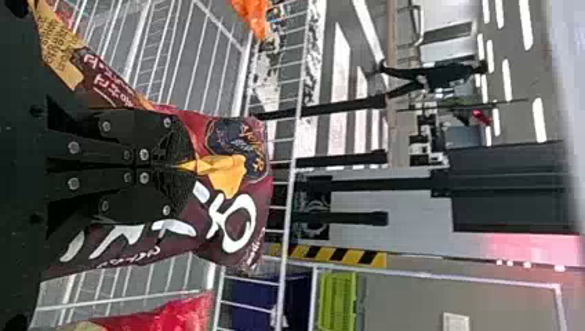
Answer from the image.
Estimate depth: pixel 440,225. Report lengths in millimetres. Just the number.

1765

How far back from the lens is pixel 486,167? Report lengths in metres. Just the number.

1.079

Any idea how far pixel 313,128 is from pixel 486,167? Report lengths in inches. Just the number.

75.7

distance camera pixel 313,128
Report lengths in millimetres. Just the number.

2895

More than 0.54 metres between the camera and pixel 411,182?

Yes.

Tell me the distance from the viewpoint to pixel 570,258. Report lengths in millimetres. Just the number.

1469

